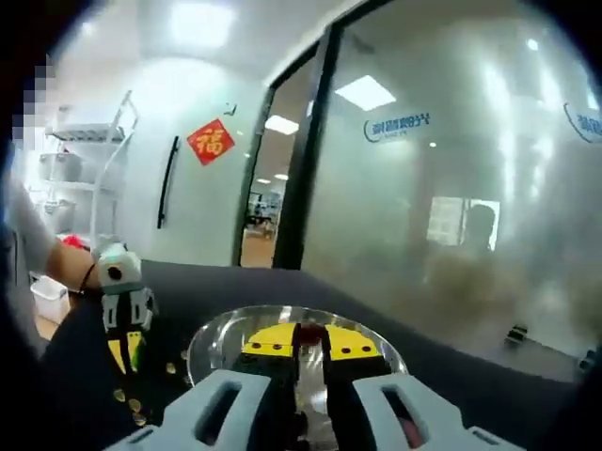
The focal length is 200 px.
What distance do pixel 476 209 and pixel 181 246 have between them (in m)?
1.85

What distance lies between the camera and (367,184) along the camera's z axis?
1.954 feet

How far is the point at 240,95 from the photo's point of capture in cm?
149.1

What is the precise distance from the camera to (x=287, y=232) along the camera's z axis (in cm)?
87.1

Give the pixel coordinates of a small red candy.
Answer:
[308, 331]

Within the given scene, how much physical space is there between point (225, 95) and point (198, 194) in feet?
3.22

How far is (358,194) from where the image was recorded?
0.63m

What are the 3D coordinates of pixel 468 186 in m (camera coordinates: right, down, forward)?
(0.361, -0.101, 0.338)

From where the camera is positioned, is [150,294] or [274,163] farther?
[274,163]

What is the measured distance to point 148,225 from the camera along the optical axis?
1.30m

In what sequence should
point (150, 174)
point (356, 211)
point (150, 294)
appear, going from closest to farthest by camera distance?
point (150, 294)
point (356, 211)
point (150, 174)

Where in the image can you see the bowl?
(212,343)

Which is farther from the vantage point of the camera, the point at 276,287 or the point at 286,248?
the point at 286,248

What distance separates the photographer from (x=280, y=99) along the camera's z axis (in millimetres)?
1495

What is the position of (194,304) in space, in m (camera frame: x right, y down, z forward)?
(-0.238, 0.153, 0.338)

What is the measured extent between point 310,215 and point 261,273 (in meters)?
0.33

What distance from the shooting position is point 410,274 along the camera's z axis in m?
0.46

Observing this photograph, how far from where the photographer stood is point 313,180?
84.2 centimetres

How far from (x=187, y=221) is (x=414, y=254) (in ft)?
5.39
